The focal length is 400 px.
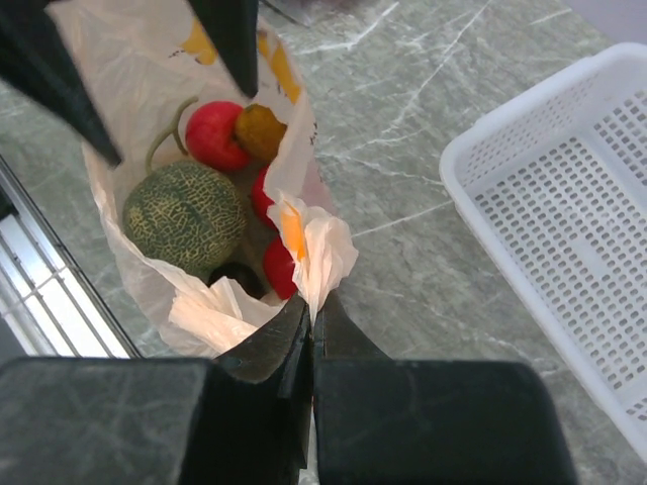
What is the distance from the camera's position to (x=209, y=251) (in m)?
0.374

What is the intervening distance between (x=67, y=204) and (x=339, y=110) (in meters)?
0.358

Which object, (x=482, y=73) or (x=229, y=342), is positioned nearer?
(x=229, y=342)

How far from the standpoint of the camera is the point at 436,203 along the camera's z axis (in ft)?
1.548

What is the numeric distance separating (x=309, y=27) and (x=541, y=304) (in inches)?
17.61

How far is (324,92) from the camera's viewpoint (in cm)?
51.0

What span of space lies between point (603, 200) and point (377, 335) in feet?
1.013

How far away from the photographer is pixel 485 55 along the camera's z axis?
1.697 ft

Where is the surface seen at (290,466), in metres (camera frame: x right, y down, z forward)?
(-0.008, 0.043, 0.076)

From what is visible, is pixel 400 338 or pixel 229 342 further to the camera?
pixel 400 338

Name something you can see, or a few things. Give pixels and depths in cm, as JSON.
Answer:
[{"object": "white perforated basket", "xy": [566, 222], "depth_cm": 45.8}, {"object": "green netted melon", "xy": [185, 214], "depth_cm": 35.7}]

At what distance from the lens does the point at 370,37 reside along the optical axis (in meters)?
0.528

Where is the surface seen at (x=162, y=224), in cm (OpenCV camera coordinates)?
(-15.0, -1.4, 35.3)

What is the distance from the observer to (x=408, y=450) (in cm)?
2.9

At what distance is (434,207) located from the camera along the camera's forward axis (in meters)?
0.471

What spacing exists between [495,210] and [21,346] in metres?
0.564

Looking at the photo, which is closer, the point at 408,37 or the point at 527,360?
the point at 527,360

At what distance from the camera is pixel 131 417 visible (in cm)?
3.1
